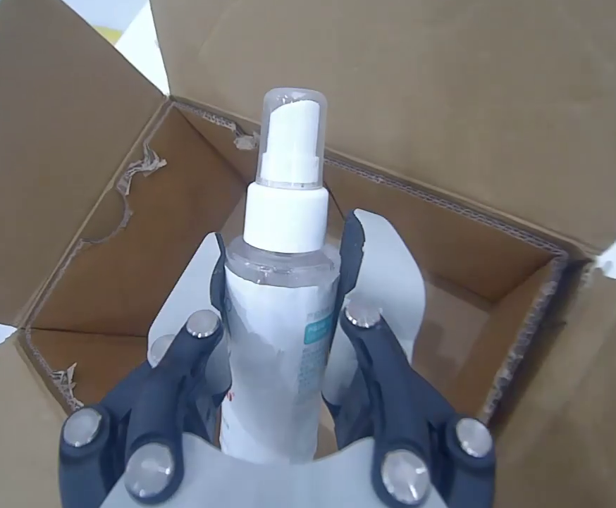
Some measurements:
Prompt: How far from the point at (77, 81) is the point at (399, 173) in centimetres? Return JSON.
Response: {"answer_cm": 22.4}

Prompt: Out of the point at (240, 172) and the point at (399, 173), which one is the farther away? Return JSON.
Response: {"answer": "point at (240, 172)"}

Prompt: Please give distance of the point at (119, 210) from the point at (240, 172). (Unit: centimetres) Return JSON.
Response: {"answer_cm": 13.1}

